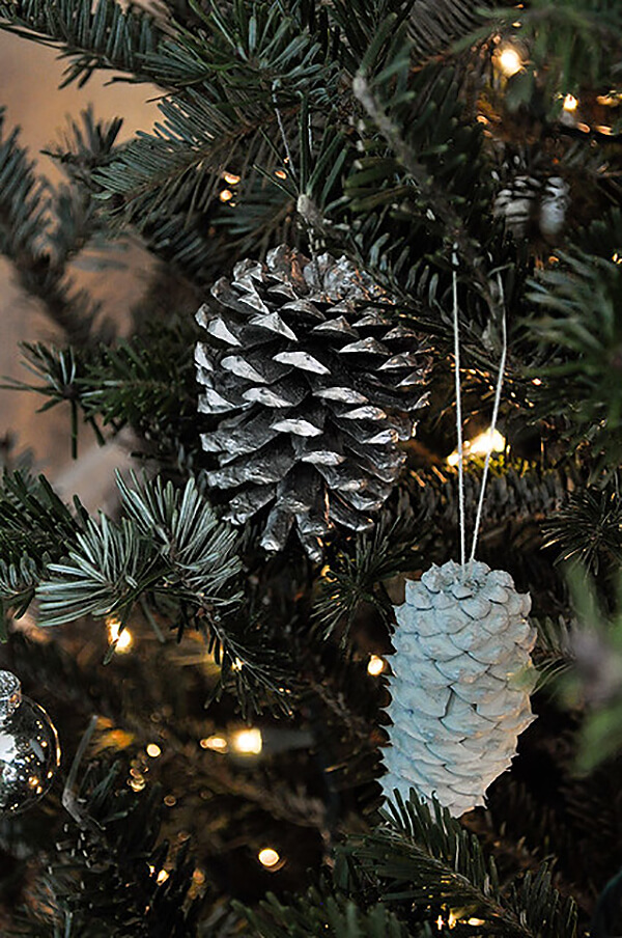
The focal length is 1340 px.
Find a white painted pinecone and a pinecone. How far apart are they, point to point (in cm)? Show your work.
White painted pinecone: at (457, 685), depth ~ 39.1 cm
Pinecone: at (305, 395), depth ~ 41.4 cm
Offset across the image ~ 9.7 cm
Depth offset = 41.4 - 39.1 = 2.3 cm
Straight-line distance = sqrt(offset across the image**2 + depth offset**2) = sqrt(9.7**2 + 2.3**2) = 10.0 cm
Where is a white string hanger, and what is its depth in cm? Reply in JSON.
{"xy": [458, 417], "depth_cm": 39.4}
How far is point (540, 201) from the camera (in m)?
0.474
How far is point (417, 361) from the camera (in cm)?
41.0
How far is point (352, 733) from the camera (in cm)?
51.7
